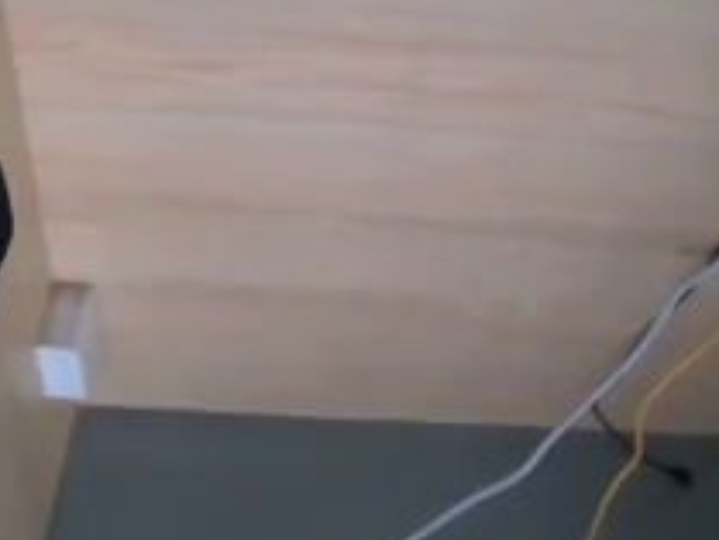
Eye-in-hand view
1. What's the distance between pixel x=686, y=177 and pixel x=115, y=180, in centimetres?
Somewhere around 51.0 centimetres.
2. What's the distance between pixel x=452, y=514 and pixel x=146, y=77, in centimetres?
Somewhere around 56.8 centimetres.
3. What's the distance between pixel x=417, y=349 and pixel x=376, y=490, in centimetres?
Somewhere around 16.1 centimetres.
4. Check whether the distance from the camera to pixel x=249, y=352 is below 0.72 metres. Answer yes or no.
No.
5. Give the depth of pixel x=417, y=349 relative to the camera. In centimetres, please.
Roughly 119.7 centimetres.
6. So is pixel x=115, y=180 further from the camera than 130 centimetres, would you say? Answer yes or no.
No.
